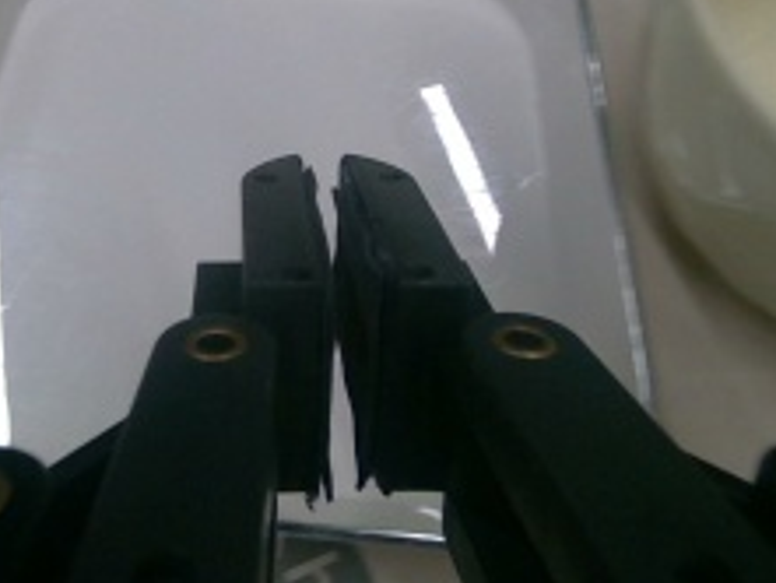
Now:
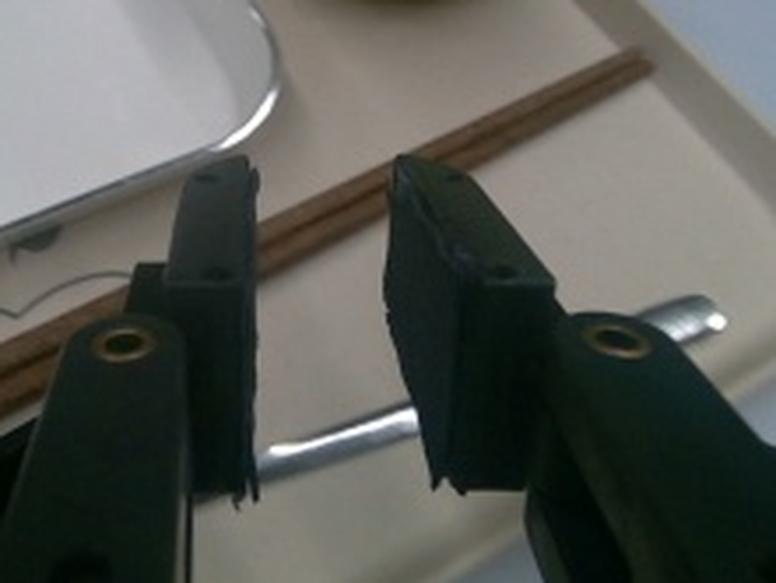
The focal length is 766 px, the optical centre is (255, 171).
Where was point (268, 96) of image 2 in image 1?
hidden
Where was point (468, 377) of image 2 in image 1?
on the gripper
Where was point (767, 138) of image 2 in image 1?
out of view
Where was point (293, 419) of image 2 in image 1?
out of view
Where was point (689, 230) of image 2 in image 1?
out of view
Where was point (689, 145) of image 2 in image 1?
out of view
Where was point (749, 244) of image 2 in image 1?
out of view
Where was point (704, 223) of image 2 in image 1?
out of view
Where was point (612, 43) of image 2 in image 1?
out of view
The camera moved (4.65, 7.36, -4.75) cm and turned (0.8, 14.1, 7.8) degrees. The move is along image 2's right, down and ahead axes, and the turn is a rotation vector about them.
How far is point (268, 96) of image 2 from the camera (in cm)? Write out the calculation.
Match in image 1: hidden, so can't triangulate
Estimated depth ≈ 20.1 cm
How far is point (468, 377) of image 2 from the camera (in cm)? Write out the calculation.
Match in image 1: it moves with the camera, so can't triangulate
Estimated depth ≈ 7.5 cm
